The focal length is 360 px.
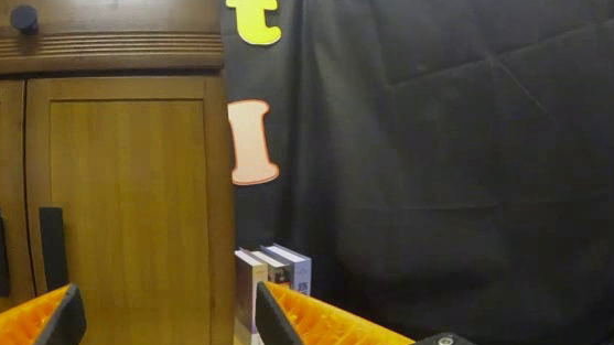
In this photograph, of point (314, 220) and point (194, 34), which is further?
point (314, 220)

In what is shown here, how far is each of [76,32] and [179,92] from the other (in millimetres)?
176

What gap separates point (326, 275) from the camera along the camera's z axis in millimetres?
1118

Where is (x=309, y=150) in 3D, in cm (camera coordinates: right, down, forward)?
(0.9, -8.8, 128.3)

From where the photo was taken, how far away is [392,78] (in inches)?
38.35

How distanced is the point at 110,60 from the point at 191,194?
0.234m

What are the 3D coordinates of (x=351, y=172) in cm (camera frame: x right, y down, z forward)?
(13.5, 0.2, 107.4)

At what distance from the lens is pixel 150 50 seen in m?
0.421

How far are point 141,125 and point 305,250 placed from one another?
923 millimetres

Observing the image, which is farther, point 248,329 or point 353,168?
point 353,168

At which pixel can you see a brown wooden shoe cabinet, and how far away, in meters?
[46, 212], 0.333 meters

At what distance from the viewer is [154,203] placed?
42.8 centimetres

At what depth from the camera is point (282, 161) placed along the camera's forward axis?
4.219ft

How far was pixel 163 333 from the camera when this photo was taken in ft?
1.472

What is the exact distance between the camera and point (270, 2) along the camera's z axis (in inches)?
50.86

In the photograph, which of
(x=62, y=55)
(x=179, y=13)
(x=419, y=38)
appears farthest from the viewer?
(x=419, y=38)

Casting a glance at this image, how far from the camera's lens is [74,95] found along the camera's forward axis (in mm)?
369

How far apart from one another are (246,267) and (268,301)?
591mm
